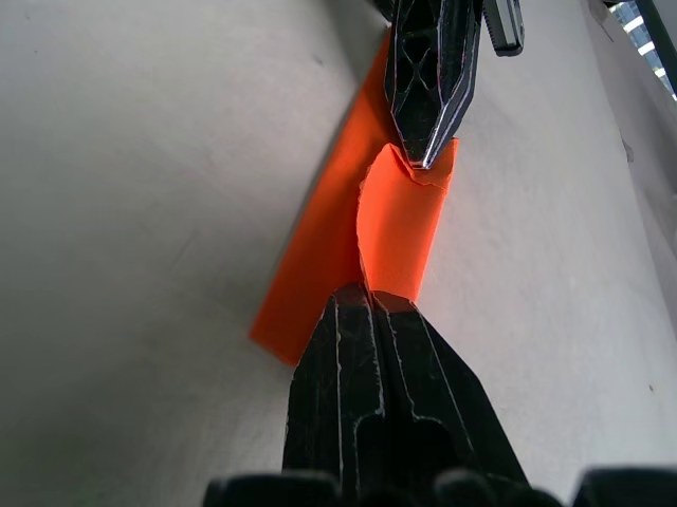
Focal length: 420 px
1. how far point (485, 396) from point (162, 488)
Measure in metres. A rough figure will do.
Approximately 0.05 m
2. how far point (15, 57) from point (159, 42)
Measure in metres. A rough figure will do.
Approximately 0.03 m
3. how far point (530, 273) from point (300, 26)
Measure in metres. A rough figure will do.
Approximately 0.12 m
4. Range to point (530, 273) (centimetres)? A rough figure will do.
Approximately 17 cm
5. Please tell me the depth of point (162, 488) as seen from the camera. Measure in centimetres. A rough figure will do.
Approximately 7 cm
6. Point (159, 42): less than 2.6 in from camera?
Nope
